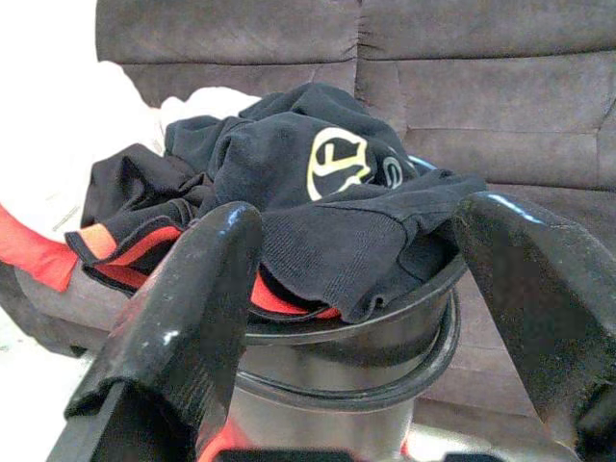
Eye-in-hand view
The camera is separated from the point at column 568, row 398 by 65 millimeters.
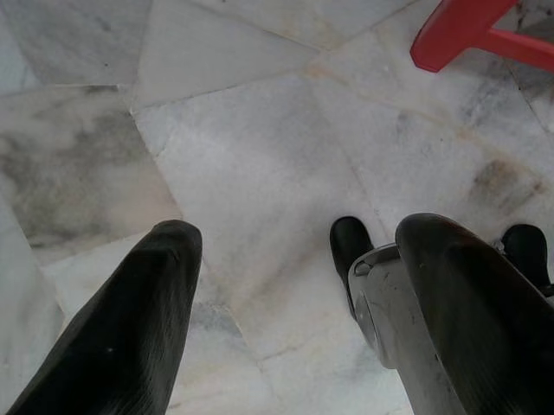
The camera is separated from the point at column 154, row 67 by 659 millimeters.
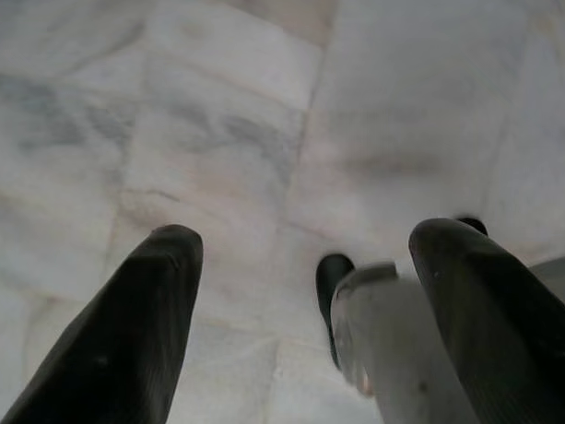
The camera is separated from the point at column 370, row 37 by 620 millimeters.
